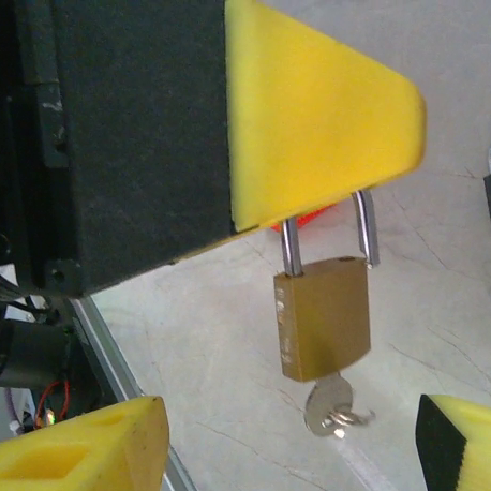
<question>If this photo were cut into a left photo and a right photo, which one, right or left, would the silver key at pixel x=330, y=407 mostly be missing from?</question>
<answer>Left</answer>
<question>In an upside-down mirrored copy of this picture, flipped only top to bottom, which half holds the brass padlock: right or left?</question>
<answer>Right</answer>
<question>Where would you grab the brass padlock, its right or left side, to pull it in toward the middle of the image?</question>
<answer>Left</answer>
